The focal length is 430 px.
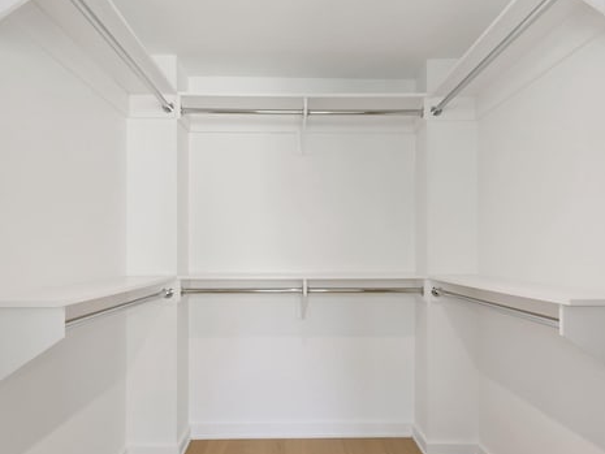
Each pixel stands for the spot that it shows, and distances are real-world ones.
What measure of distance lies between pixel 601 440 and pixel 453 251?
51.4 inches

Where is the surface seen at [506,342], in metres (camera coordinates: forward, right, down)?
(2.28, 1.09, 0.62)

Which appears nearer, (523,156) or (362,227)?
(523,156)

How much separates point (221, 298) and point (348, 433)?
1.24 metres

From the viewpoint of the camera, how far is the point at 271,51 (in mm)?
2603

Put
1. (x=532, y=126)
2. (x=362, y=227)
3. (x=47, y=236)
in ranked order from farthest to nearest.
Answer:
(x=362, y=227)
(x=532, y=126)
(x=47, y=236)

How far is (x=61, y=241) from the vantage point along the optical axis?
5.99ft

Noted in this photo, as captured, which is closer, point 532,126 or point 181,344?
point 532,126

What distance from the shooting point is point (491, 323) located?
2.47 meters

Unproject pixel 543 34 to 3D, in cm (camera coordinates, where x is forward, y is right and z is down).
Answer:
(189, 104, -83)

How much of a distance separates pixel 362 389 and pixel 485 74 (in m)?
2.06

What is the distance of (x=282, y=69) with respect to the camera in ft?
9.32

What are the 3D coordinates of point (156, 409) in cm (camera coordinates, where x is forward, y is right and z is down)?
(255, -87, 109)

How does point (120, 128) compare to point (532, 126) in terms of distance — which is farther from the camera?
point (120, 128)

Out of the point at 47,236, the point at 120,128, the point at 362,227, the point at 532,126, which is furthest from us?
the point at 362,227

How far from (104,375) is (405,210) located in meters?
2.10

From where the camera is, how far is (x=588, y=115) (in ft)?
5.46

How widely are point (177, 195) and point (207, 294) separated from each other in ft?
2.28

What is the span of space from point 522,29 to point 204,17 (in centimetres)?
149

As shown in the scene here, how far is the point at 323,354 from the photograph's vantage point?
115 inches

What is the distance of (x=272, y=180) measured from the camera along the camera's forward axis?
2944mm

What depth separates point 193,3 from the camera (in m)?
2.11

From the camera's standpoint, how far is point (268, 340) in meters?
2.90
